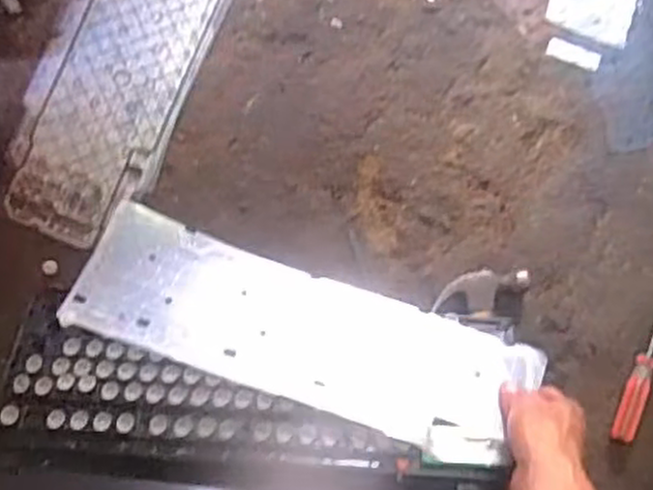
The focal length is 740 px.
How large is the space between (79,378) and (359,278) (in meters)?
0.270

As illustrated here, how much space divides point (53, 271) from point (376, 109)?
349 mm

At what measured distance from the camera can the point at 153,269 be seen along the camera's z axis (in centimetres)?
71.0

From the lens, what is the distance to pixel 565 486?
1.623 feet

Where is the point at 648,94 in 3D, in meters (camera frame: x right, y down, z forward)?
(0.337, -0.158, 0.764)

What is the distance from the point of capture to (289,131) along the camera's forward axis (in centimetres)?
74.3

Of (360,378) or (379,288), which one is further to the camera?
(379,288)

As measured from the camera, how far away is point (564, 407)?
0.584m

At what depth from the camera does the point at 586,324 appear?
0.731 m

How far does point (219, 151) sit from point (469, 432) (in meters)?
0.355

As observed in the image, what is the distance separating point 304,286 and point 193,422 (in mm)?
160

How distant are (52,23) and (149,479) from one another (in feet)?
1.454

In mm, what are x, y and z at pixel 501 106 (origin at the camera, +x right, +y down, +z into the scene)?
(181, -143, 760)

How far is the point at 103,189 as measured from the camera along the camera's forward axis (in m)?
0.724

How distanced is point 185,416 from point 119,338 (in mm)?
98

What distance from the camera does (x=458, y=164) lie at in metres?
0.755

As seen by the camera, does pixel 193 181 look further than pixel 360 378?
Yes

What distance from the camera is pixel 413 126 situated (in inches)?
29.77

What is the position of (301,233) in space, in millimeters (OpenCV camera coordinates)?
(-25, -11, 735)

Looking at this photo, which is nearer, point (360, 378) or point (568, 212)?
point (360, 378)

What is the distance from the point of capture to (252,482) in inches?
24.25
